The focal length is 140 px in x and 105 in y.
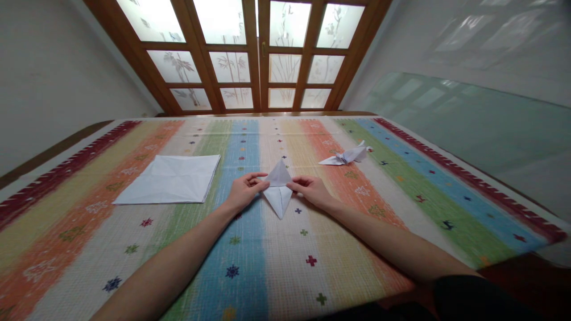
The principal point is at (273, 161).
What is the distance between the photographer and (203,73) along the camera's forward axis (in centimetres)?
157.9

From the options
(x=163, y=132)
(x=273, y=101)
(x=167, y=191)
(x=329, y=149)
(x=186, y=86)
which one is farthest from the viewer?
(x=273, y=101)

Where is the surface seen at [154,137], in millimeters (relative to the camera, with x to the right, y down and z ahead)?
(-481, -129, 561)

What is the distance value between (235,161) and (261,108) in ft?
6.617

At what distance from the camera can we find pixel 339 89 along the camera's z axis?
1.908 meters

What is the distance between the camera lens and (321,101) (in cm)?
210.5

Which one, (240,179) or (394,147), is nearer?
(240,179)

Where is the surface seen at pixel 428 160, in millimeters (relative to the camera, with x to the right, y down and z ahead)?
(578, -3, 517)

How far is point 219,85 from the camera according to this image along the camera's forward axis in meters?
1.739

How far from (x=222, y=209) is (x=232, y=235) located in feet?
0.273

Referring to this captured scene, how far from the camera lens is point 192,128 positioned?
0.615 metres

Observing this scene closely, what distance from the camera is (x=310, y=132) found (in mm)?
622

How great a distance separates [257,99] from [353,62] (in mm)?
1278

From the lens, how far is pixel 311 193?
1.022 feet

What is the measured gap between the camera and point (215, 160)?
449 millimetres

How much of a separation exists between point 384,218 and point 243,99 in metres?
2.262

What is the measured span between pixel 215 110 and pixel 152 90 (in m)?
0.732

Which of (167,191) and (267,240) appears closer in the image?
(267,240)

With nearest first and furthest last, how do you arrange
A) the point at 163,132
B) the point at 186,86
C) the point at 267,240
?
the point at 267,240, the point at 163,132, the point at 186,86

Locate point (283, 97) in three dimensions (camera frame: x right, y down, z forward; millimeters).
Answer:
(148, -1214, 2000)

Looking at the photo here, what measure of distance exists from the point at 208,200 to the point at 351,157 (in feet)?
1.495

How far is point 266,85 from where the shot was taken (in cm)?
184.4

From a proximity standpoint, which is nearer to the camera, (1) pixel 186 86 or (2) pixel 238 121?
(2) pixel 238 121
